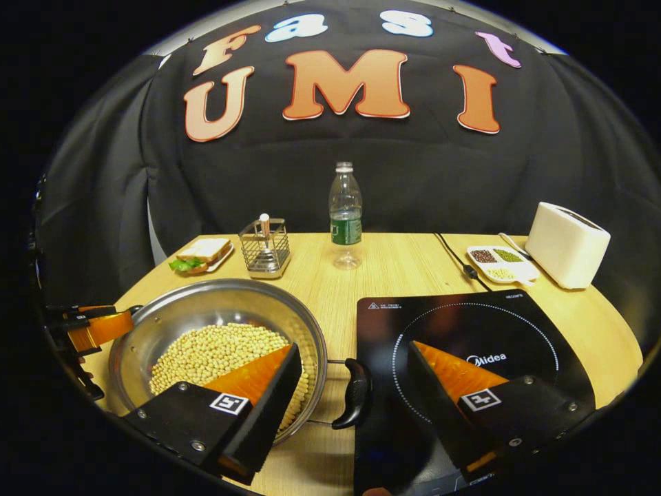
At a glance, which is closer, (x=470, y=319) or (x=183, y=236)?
(x=470, y=319)

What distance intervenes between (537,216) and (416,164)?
37.9 cm

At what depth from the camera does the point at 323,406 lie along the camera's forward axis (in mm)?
180

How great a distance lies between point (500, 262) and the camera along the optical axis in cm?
37.9

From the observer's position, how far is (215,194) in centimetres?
67.2

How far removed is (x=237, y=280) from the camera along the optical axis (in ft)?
0.96

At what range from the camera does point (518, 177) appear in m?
0.51

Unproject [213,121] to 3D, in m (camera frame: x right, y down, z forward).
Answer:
(-0.398, -0.472, 0.537)

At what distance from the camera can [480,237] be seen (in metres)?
0.54

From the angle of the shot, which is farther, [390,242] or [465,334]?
[390,242]

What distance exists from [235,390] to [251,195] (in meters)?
0.68

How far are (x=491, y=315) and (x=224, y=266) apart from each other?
0.53 m

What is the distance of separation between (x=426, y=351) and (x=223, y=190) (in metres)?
0.75

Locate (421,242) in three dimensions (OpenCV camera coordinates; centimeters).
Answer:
(23.6, -1.8, 54.4)

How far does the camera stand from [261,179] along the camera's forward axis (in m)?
0.64

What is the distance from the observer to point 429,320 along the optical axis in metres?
0.23

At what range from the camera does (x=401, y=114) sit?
1.612 feet

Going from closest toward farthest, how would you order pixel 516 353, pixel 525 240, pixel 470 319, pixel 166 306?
pixel 516 353, pixel 470 319, pixel 166 306, pixel 525 240

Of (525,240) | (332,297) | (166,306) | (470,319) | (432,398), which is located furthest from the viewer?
(525,240)

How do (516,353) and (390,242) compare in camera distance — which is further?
(390,242)

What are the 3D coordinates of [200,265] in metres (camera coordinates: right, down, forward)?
(-0.295, 0.042, 0.437)

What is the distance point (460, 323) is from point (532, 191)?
2.372ft

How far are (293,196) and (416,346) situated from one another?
0.61m
